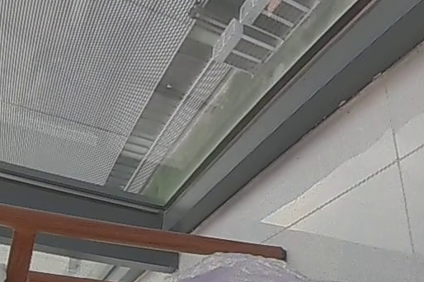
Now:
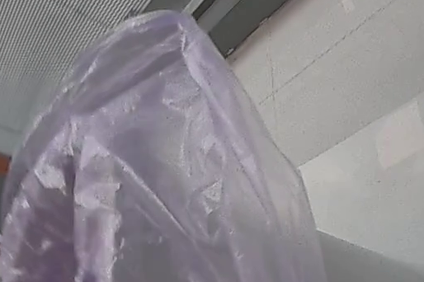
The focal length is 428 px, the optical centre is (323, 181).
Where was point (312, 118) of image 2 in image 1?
out of view
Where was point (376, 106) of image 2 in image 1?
out of view
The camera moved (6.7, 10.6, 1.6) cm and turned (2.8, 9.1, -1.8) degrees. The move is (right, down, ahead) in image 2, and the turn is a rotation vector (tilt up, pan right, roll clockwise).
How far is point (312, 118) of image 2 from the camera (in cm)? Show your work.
Same point in image 1: out of view, so can't triangulate
Depth by eye: about 43.9 cm
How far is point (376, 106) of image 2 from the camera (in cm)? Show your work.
Same point in image 1: out of view, so can't triangulate
Depth by eye: about 37.8 cm
